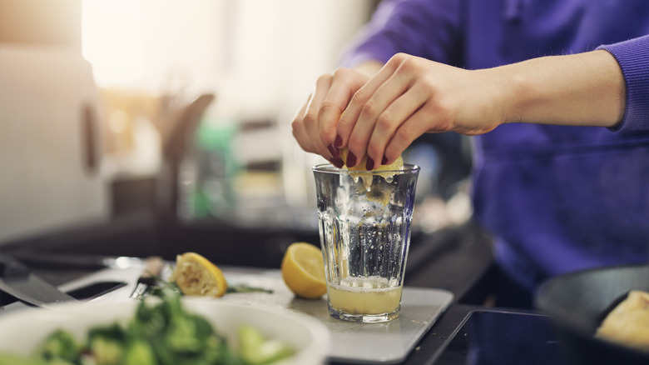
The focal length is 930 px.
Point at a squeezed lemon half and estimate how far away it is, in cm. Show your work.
Location: (366, 173)
Edges: (343, 167), (402, 168)
Apparent size = sqrt((402 - 343)**2 + (168 - 167)**2) = 59 px
Real size ~ 4.8 cm
Depth = focal length * real size / apparent size = 930 * 4.8 / 59 = 75.7 cm
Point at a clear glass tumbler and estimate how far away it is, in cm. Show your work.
Location: (364, 239)
Edges: (364, 321), (366, 172)
Apparent size = sqrt((366 - 364)**2 + (321 - 172)**2) = 149 px
Real size ~ 12.3 cm
Depth = focal length * real size / apparent size = 930 * 12.3 / 149 = 76.8 cm
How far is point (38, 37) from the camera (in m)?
0.94
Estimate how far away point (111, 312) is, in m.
0.62
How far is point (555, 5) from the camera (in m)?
1.02
